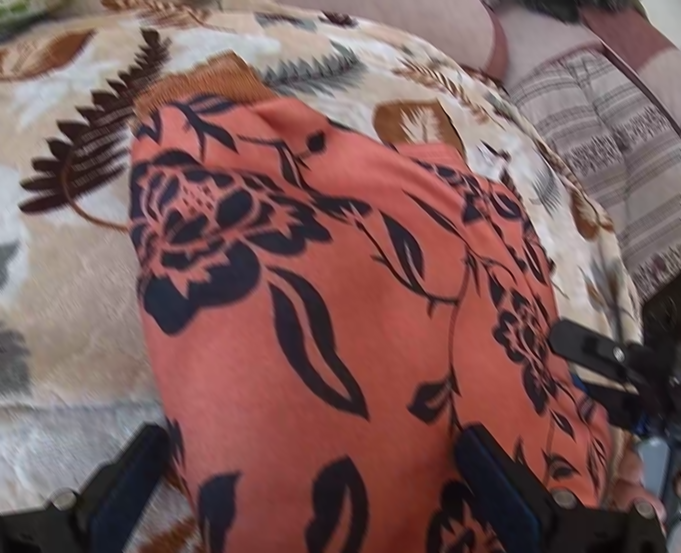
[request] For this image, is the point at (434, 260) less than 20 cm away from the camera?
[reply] yes
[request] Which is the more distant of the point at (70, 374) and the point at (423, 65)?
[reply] the point at (423, 65)
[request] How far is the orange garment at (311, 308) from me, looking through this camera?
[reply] 8.0 cm
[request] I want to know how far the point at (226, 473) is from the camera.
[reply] 6.0 cm
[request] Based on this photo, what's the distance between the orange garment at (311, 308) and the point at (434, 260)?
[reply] 6.1 cm
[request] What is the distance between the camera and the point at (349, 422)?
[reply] 7.2 cm
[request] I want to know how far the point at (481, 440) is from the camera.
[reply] 8.7 cm
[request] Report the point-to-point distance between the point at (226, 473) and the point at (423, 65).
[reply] 57.2 cm
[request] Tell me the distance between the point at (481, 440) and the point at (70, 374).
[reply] 13.8 cm
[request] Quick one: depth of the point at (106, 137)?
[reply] 15.3 cm
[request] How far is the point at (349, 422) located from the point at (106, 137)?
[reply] 19.8 cm
